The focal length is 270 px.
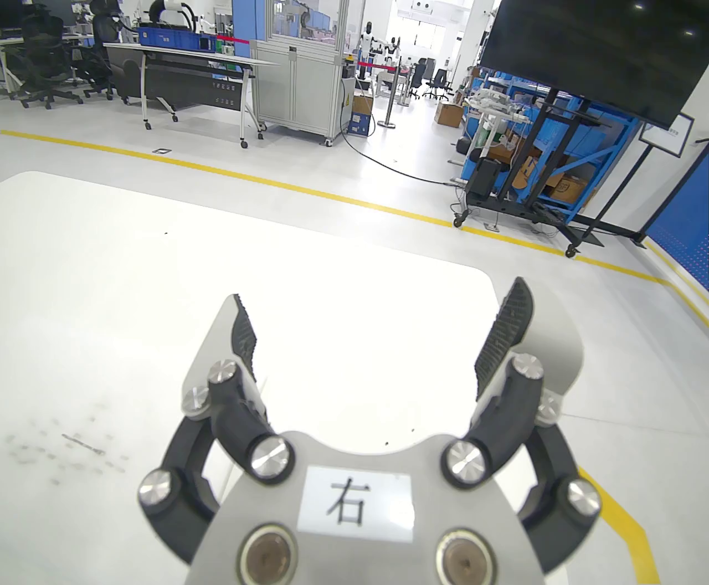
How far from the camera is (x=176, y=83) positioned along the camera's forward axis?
7.999 feet

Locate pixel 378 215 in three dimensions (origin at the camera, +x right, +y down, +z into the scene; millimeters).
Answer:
(111, -499, 2066)

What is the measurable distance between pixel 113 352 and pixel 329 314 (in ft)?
0.834

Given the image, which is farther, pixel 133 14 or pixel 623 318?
pixel 133 14

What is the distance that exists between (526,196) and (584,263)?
2.789ft

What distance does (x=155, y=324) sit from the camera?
30.7 centimetres

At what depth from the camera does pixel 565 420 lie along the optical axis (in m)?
1.047

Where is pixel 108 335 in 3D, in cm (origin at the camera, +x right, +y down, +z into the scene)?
(-29.9, 6.5, 28.4)

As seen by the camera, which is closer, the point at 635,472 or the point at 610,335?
the point at 635,472

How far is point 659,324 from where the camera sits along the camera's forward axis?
1.630m

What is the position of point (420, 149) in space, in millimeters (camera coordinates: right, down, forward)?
(756, -1761, 3600)

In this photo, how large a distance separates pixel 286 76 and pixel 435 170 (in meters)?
1.885

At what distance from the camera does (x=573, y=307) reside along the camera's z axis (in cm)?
159.4

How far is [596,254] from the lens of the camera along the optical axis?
217.4 centimetres

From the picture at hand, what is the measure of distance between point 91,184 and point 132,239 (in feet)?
0.738

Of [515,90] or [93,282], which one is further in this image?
[515,90]

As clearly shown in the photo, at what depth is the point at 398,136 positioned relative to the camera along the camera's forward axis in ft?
12.951

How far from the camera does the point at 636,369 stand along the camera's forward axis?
1308mm

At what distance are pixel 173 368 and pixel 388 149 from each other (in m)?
3.569

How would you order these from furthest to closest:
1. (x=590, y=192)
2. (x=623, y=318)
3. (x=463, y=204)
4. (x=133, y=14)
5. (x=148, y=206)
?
(x=133, y=14), (x=590, y=192), (x=463, y=204), (x=623, y=318), (x=148, y=206)

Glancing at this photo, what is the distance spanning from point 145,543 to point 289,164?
2682mm

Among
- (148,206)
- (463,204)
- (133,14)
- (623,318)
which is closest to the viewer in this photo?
(148,206)

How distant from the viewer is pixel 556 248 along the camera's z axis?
214.5 cm
